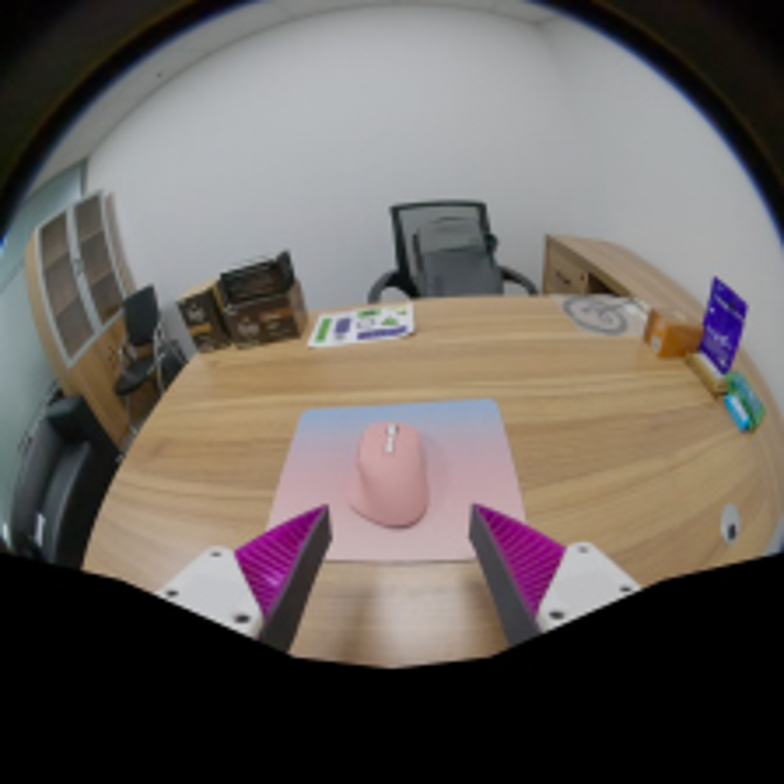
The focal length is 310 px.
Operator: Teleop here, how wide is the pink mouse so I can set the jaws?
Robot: Maybe 6.7 cm.
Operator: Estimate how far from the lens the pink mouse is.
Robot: It's about 27.4 cm away.
